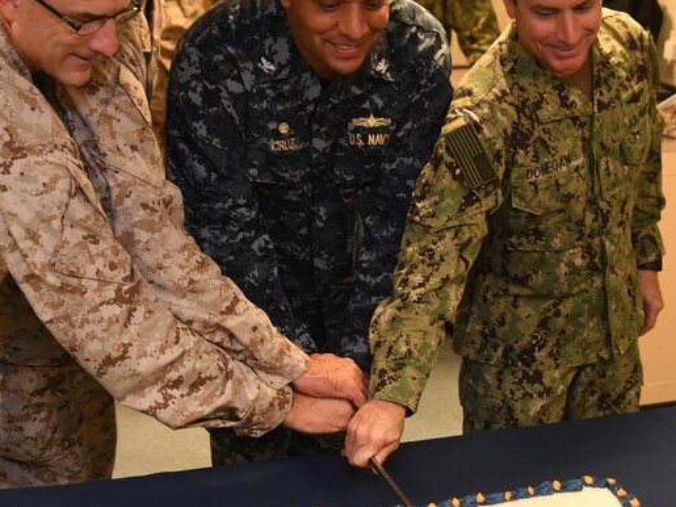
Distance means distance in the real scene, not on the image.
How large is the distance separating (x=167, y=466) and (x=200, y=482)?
177 centimetres

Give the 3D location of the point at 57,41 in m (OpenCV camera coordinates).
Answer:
(-0.40, -0.30, 1.58)

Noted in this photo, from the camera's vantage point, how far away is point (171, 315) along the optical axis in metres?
1.75

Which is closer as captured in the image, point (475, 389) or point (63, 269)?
point (63, 269)

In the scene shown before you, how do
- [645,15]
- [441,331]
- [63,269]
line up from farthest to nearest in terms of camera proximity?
[645,15] → [441,331] → [63,269]

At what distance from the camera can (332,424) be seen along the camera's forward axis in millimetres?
1852

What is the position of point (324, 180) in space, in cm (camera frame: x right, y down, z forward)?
(-3, -14, 220)

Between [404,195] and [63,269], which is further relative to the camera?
[404,195]

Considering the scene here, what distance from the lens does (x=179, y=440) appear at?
3620 mm

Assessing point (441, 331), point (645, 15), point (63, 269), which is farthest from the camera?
point (645, 15)

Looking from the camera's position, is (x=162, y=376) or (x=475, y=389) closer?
(x=162, y=376)

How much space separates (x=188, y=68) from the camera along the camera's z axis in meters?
2.08

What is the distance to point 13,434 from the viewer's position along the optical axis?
2127 mm

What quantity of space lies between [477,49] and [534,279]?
247 centimetres

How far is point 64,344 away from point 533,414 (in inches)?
38.9

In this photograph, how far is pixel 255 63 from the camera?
208 cm

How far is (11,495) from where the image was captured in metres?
1.68

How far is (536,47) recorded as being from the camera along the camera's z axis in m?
2.05

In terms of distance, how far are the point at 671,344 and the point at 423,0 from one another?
1.66 meters

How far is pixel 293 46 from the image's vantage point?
210cm

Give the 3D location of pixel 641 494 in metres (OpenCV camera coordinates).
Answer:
(0.46, 0.37, 1.69)

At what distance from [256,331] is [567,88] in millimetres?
750

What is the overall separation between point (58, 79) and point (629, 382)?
1305mm
